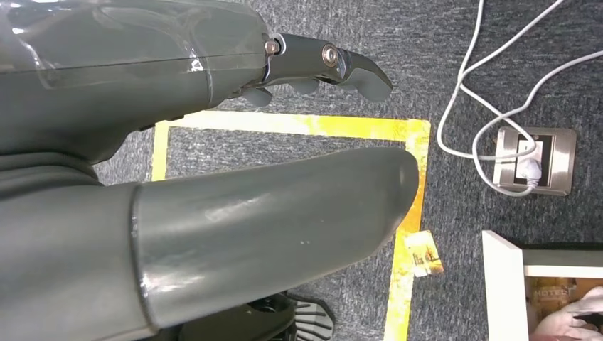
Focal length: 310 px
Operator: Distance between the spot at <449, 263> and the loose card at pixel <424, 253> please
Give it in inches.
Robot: 2.0
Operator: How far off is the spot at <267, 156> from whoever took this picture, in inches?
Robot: 29.7
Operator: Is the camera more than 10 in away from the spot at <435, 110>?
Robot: yes
